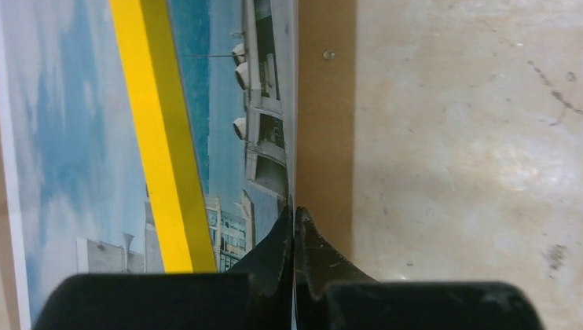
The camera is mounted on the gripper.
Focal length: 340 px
Given pixel (78, 149) and pixel (368, 87), return the one farther from the camera.
a) pixel (78, 149)
b) pixel (368, 87)
-> a)
distance pixel (73, 86) and pixel (78, 149)
a) 26.3 cm
b) 7.8 cm
c) 14.3 cm
d) 4.2 cm
-> d)
Measure how far pixel (551, 5) and pixel (291, 149) are from each other.
a) 12.3 cm
b) 2.6 cm
c) 26.8 cm
d) 5.6 cm
-> a)
Is pixel (122, 101) nearer than 50 cm to the camera or not?
a) Yes
b) No
-> a)
Need depth of pixel (73, 86) from the camera.
a) 13.0 cm
b) 22.4 cm
-> b)
Could you figure out which of pixel (291, 149) and pixel (551, 5) is farther away?
a) pixel (291, 149)
b) pixel (551, 5)
-> a)
Find the distance between pixel (353, 155) and the camera.
a) 7.8 cm
b) 16.6 cm
c) 75.6 cm
d) 35.4 cm
-> b)
